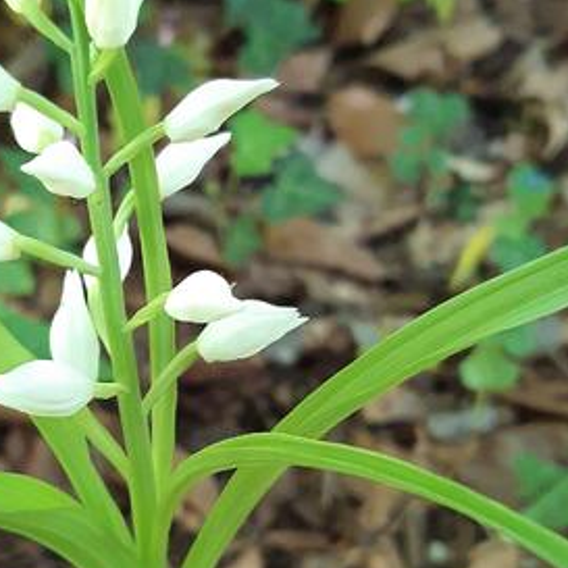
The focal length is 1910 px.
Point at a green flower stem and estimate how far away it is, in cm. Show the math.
Pixel: (55, 256)
Edge pixels: (17, 242), (98, 273)
Size in pixels = sqrt((98 - 17)^2 + (273 - 242)^2) = 87 px
Actual size ≈ 1.4 cm
Distance = focal length * actual size / size in pixels = 1910 * 1.4 / 87 = 30.7 cm
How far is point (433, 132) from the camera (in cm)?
57.4
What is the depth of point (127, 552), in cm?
34.9
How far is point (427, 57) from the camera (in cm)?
60.3
